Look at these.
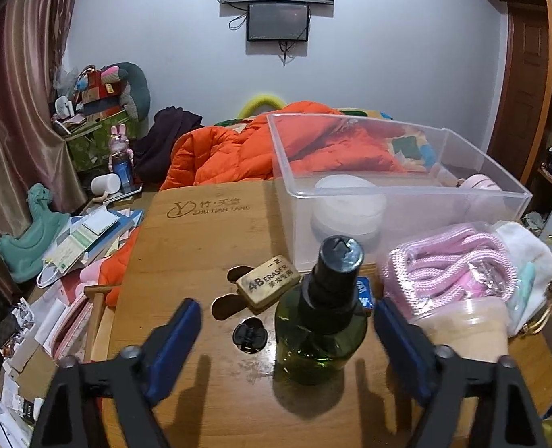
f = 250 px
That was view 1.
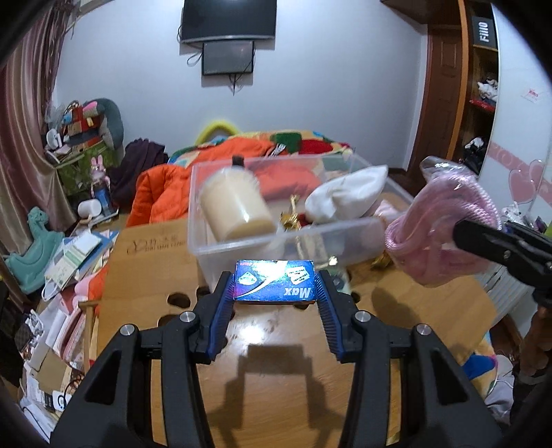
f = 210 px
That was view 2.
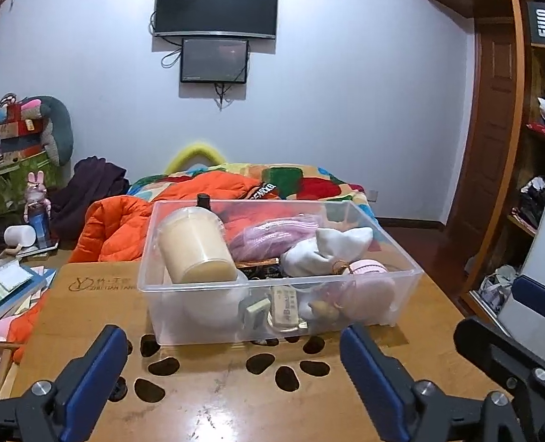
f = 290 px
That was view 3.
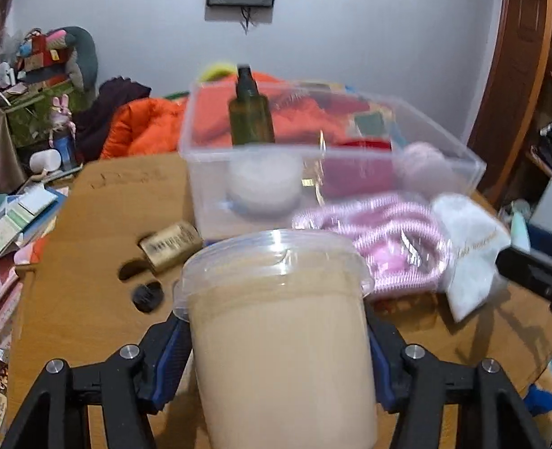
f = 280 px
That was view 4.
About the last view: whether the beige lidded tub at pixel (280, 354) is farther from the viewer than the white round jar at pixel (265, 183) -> No.
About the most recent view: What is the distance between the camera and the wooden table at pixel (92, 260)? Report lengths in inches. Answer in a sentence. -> The depth of the wooden table at pixel (92, 260) is 6.7 inches.
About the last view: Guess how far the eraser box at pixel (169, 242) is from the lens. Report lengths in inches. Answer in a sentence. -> Seen from the camera, the eraser box at pixel (169, 242) lies at a depth of 7.0 inches.
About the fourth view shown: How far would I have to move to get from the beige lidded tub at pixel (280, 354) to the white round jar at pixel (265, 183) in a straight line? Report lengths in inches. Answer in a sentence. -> The Euclidean distance from the beige lidded tub at pixel (280, 354) to the white round jar at pixel (265, 183) measures 4.9 inches.
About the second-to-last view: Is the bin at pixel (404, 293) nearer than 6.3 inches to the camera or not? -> No.
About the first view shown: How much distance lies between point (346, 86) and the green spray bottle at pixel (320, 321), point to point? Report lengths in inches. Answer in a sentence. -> As the crow flies, point (346, 86) to the green spray bottle at pixel (320, 321) is 74.2 inches.
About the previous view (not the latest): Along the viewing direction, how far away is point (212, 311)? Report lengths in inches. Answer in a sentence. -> Point (212, 311) is at a depth of 8.5 inches.
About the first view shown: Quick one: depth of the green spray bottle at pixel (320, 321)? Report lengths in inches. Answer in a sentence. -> From where the picture was taken, the green spray bottle at pixel (320, 321) is about 3.2 inches away.
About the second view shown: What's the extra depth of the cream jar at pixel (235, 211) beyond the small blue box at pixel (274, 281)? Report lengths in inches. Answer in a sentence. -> How much farther the cream jar at pixel (235, 211) is than the small blue box at pixel (274, 281) from the camera: 2.0 inches.
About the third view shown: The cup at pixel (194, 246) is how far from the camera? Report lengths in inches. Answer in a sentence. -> The cup at pixel (194, 246) appears at a camera distance of 8.6 inches.
